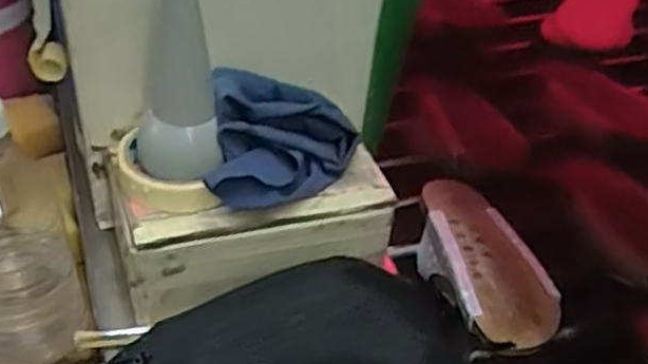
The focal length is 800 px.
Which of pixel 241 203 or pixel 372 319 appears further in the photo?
pixel 241 203

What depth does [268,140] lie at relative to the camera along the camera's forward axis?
21.75 inches

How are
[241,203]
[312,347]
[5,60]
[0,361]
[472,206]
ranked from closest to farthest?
[312,347], [241,203], [0,361], [472,206], [5,60]

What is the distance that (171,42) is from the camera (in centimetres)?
56.9

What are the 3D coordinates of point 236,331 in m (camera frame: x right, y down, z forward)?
(-0.053, 0.091, 0.475)

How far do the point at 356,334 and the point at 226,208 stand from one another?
133 millimetres

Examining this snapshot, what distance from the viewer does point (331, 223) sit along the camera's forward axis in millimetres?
569

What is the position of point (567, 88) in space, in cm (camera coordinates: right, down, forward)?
(29.3, -11.2, 98.4)

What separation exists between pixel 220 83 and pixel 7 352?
0.939ft

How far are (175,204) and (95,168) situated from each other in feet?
0.362

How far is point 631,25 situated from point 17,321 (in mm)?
897

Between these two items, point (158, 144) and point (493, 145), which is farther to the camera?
point (493, 145)

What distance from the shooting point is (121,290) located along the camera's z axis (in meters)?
0.671

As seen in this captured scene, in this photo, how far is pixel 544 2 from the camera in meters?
1.125

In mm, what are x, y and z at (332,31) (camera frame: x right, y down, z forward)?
(7, -135, 732)

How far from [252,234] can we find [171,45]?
148mm

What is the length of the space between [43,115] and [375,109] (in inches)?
13.88

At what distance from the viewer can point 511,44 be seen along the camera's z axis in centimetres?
104.8

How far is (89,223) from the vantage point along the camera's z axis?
2.134ft

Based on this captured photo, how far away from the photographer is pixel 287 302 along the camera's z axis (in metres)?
0.489

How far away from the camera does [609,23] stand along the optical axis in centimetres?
111.7

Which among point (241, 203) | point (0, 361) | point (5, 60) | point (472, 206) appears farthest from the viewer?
point (5, 60)

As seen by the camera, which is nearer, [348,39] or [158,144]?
[158,144]
